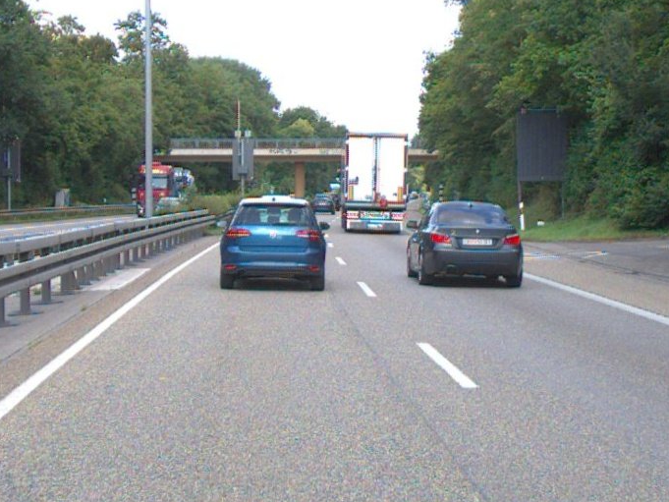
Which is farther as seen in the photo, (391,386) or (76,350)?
(76,350)

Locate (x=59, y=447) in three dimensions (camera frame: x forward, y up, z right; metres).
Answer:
(9.60, -1.13, -1.66)

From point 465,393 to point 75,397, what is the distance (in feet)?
10.1

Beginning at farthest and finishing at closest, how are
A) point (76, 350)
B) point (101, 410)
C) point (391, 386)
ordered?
point (76, 350) → point (391, 386) → point (101, 410)

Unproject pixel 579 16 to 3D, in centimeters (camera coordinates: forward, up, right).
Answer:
(6196, 875, 956)

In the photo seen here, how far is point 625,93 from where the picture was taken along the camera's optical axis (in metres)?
52.8

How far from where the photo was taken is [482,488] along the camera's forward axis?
8538 millimetres

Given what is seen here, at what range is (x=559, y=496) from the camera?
840 cm

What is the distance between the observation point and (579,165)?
207 ft

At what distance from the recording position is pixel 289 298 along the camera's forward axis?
23739 mm

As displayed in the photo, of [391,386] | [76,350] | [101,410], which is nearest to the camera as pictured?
[101,410]

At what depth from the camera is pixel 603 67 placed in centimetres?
5236

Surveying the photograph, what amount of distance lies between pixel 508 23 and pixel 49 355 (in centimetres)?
5723

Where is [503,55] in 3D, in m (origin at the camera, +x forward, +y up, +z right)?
(73.01, 8.59, 7.79)

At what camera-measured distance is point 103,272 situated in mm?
29593

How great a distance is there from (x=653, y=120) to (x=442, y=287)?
26.1 metres

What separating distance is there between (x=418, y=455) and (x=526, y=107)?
5997 centimetres

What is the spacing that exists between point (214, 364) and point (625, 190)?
40.8 meters

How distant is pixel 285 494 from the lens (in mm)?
8199

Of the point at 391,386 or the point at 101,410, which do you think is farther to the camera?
the point at 391,386

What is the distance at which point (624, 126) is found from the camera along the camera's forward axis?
2188 inches

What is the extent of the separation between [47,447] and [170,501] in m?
1.75
